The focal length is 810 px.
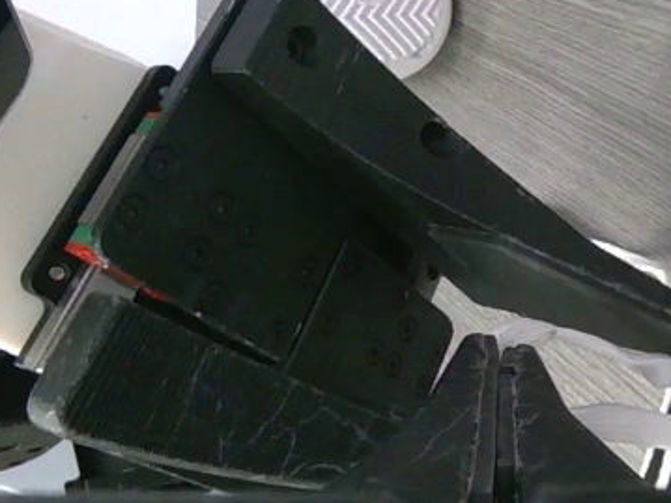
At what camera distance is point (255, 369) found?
147 millimetres

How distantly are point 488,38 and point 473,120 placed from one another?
0.120 feet

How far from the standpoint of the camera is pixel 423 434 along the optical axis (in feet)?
0.31

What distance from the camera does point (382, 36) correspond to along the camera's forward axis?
34.2 cm

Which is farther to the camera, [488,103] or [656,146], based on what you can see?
[488,103]

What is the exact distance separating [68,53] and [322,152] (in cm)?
4.8

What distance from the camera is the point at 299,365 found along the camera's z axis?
0.16 metres

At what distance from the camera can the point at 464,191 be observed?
159mm

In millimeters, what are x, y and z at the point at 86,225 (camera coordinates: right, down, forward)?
(-42, -5, 154)

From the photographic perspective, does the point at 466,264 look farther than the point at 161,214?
Yes

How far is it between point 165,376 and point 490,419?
62mm

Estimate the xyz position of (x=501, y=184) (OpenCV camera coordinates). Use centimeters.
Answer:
(3.4, -1.4, 16.2)

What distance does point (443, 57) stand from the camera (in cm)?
37.0

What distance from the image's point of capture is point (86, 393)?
13.4 cm

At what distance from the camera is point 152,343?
140 millimetres

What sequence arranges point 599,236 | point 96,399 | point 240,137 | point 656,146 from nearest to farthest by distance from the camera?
point 96,399, point 240,137, point 656,146, point 599,236

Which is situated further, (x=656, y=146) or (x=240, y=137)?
(x=656, y=146)

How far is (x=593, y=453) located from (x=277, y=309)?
8.4 centimetres

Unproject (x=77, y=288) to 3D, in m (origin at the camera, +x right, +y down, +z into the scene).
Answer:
(-0.043, 0.007, 0.153)

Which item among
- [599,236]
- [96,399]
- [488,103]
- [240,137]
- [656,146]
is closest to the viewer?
[96,399]

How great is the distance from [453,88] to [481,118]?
0.98 inches

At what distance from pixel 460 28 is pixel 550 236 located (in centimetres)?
22.0

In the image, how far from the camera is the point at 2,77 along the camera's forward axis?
0.480ft
